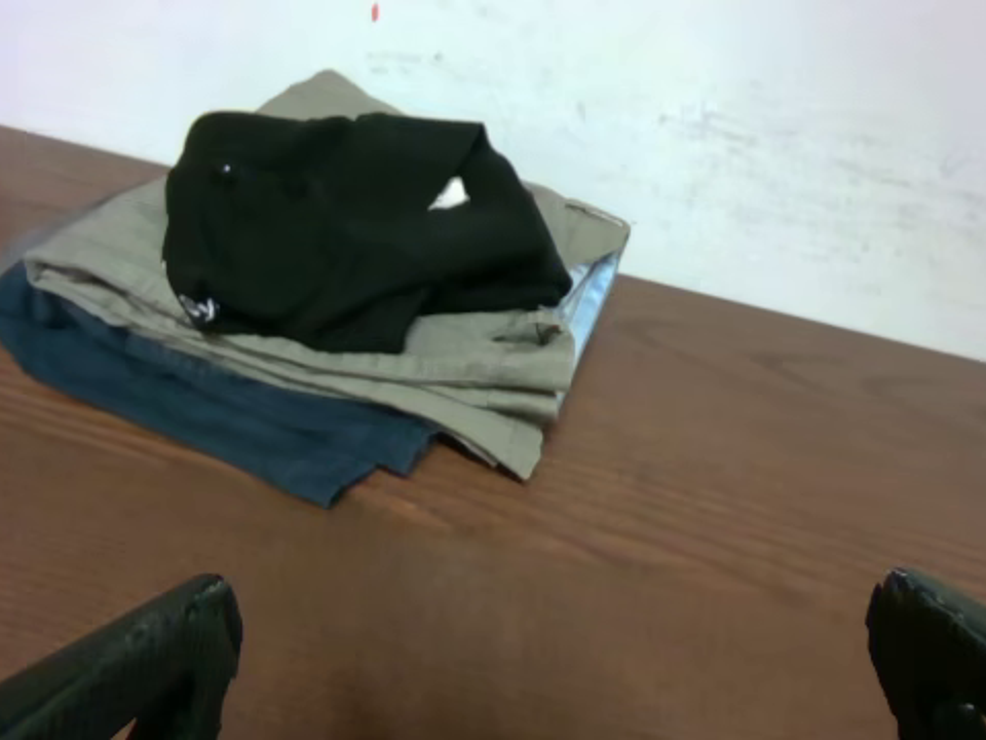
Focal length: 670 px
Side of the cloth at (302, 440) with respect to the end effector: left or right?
left
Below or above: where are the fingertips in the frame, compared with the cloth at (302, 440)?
below
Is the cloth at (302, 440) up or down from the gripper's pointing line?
down
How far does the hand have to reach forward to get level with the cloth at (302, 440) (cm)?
20.6
